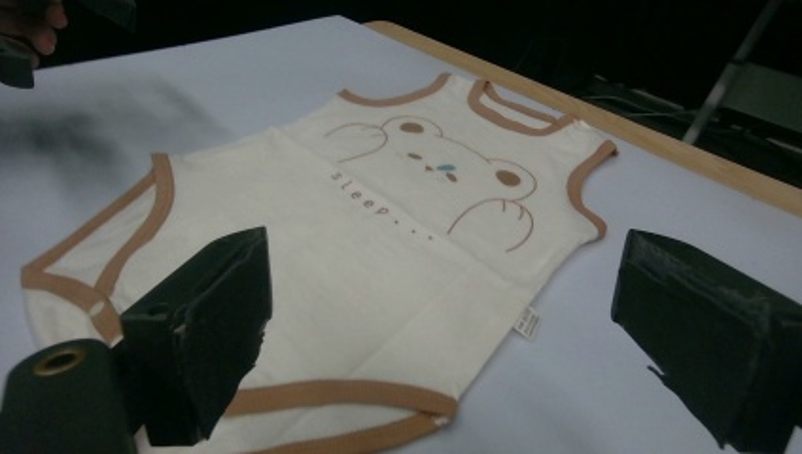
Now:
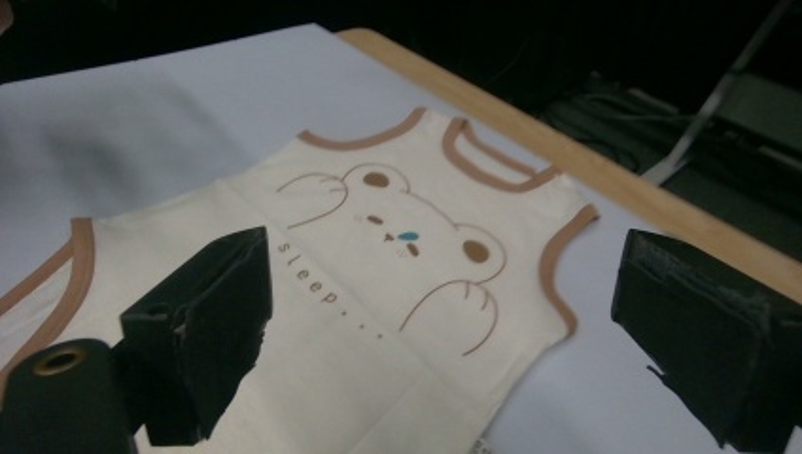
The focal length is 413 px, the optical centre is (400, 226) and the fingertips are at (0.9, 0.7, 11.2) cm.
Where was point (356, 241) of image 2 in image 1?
[400, 171]
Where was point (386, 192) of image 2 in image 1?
[422, 136]
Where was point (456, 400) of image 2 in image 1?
[504, 281]
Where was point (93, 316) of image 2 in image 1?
[179, 224]
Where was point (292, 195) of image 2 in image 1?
[338, 139]
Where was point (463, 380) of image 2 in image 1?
[508, 267]
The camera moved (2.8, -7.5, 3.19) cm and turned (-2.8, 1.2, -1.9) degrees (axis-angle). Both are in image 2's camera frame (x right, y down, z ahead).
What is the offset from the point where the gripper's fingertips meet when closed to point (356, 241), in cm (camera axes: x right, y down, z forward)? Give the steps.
Match in image 1: (400, 171)
Lens distortion: small
Without the rotation = (400, 171) rotated by (2.8, -1.2, 1.9) degrees = (393, 150)
Parallax in y = 150 − 241 = -91 px
Pixels from centre = 150 − 226 = -76 px
Depth = (focal length × move down − pixels from centre × move ahead) / parallax = (413 × (-7.5) − (-76) × 3.19) / (-91) = (-3097.5 − (-242.44)) / (-91) = -2855.06 / (-91) = 31.4 cm
Right of the camera = (x − centre x) × depth / focal length = (356 − 400) × 31.4 / 413 = -3.3 cm
Down from the camera = (y − centre y) × depth / focal length = (241 − 226) × 31.4 / 413 = 1.1 cm
Offset = (right, down, depth) − fingertips = (-3.3, 1.1, 31.4) − (0.9, 0.7, 11.2) = (-4.2, 0.4, 20.2) cm
Is that point where the fingertips would close? no
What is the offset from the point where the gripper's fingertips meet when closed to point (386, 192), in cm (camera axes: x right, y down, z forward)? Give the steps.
Match in image 1: (422, 136)
Lens distortion: small
Without the rotation = (422, 136) rotated by (2.8, -1.2, 1.9) degrees = (417, 115)
Parallax in y = 115 − 192 = -77 px
Pixels from centre = 115 − 226 = -111 px
Depth = (focal length × move down − pixels from centre × move ahead) / parallax = (413 × (-7.5) − (-111) × 3.19) / (-77) = (-3097.5 − (-354.09)) / (-77) = -2743.41 / (-77) = 35.6 cm
Right of the camera = (x − centre x) × depth / focal length = (386 − 400) × 35.6 / 413 = -1.2 cm
Down from the camera = (y − centre y) × depth / focal length = (192 − 226) × 35.6 / 413 = -2.9 cm
Offset = (right, down, depth) − fingertips = (-1.2, -2.9, 35.6) − (0.9, 0.7, 11.2) = (-2.1, -3.6, 24.4) cm
Is that point where the fingertips would close? no
